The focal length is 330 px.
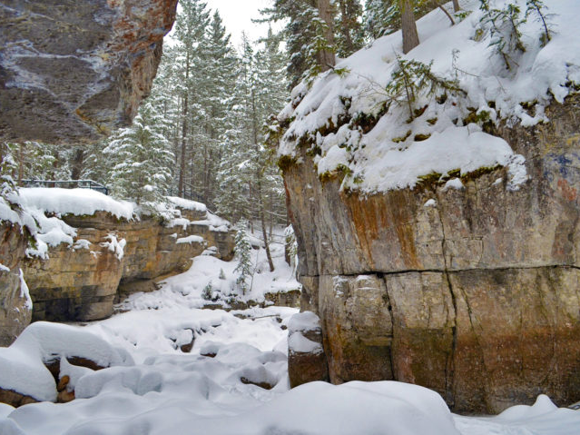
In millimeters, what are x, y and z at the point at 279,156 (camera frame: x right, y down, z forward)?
(-268, -1468, 8044)

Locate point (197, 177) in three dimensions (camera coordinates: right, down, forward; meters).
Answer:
(-8.80, -3.78, 31.44)

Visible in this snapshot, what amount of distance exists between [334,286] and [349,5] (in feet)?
38.4

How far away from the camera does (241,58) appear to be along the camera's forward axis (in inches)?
892

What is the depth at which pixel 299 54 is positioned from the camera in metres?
11.9

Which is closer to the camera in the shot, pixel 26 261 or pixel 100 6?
pixel 100 6

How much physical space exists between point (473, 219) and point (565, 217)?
1049 millimetres

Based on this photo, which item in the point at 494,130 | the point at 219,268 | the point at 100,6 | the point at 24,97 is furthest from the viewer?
the point at 219,268

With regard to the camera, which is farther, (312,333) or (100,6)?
(312,333)

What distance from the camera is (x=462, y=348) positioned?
16.2 ft

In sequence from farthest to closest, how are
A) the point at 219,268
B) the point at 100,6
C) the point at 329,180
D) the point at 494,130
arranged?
the point at 219,268 > the point at 329,180 > the point at 494,130 > the point at 100,6

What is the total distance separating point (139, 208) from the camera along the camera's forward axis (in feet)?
56.1

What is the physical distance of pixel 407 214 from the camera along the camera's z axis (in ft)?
17.6

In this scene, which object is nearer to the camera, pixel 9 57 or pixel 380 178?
pixel 9 57

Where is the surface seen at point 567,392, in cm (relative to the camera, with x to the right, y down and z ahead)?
(359, 227, 435)

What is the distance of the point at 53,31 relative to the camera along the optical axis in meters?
3.46

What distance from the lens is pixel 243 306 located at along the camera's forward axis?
17.2 metres

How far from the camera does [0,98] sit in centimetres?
394

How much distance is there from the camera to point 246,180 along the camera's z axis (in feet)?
70.2

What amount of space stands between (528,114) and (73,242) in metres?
15.0

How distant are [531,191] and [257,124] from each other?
18872mm

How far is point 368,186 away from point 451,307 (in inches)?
90.2

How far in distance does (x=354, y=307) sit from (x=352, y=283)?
0.42 metres
